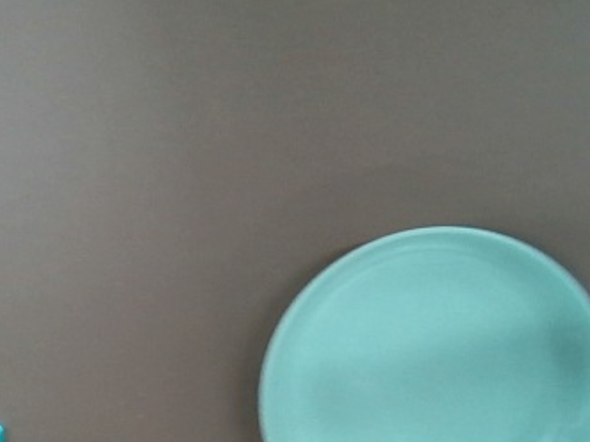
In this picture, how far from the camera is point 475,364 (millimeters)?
407 mm
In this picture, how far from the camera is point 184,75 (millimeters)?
399 mm
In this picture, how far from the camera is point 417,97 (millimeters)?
403 mm
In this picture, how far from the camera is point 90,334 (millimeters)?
406 mm
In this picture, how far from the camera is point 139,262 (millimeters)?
404 mm
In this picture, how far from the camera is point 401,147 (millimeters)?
404 mm
